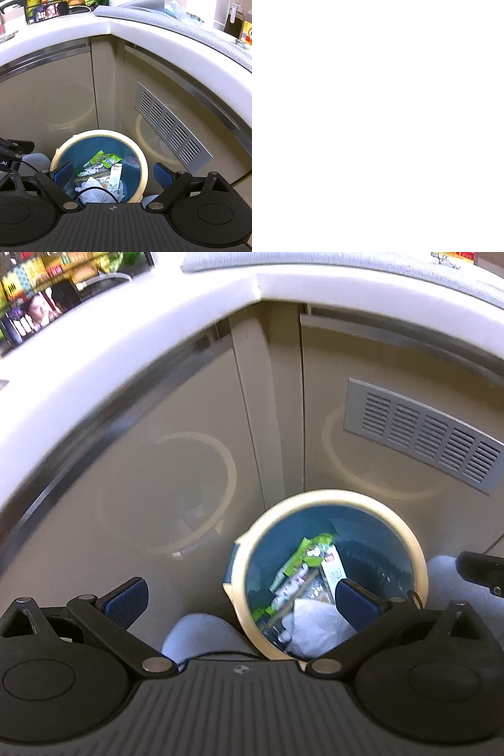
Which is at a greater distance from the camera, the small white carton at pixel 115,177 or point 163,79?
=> the small white carton at pixel 115,177
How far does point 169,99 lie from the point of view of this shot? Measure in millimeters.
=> 271mm
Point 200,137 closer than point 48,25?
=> yes
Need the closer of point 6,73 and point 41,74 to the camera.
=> point 6,73
